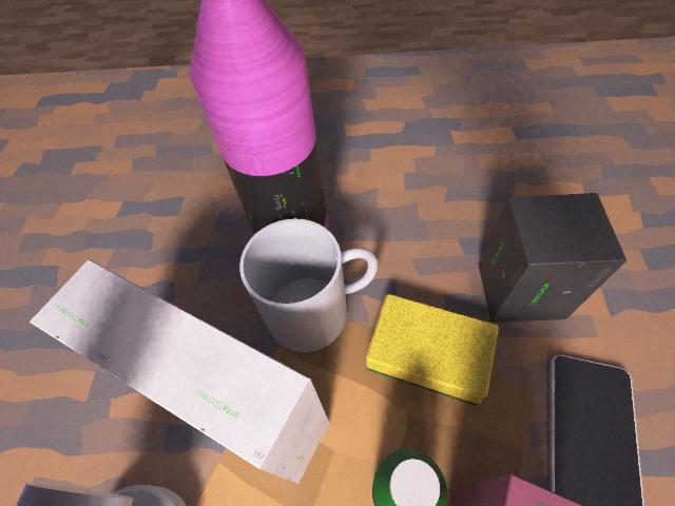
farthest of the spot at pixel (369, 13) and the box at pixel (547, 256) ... The spot at pixel (369, 13)
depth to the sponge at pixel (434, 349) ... 0.395 metres
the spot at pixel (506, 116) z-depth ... 0.600 metres
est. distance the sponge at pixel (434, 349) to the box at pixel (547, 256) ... 0.130 metres
